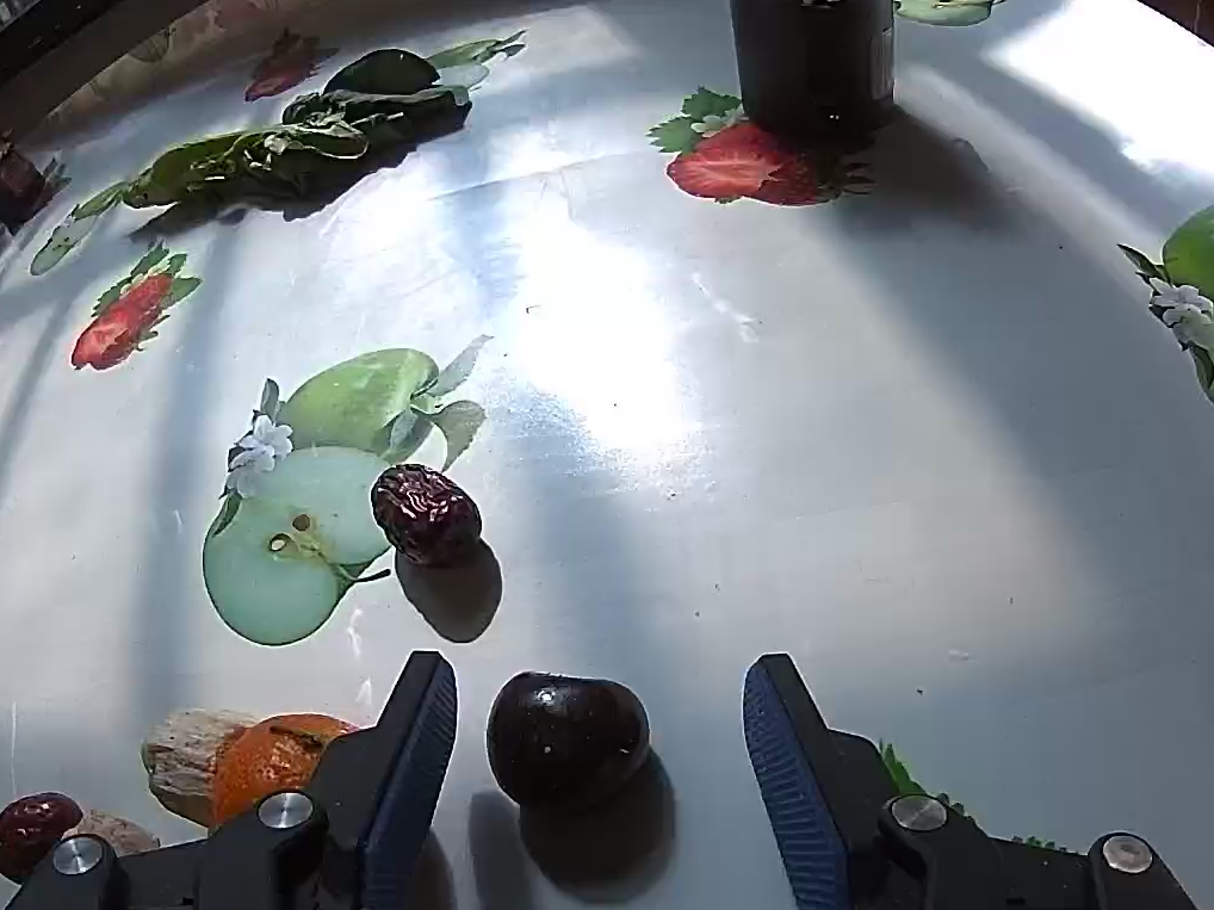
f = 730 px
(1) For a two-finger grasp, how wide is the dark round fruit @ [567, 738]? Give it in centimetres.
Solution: About 2.7 centimetres.
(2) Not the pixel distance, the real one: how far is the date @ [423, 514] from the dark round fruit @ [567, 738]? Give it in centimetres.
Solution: About 5.7 centimetres.
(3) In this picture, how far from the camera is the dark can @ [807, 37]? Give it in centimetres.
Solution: About 19.4 centimetres.
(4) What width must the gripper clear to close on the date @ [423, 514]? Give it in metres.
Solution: About 0.018 metres.
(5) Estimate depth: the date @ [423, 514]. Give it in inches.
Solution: About 5.7 inches.
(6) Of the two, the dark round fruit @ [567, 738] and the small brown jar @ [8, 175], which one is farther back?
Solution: The small brown jar.
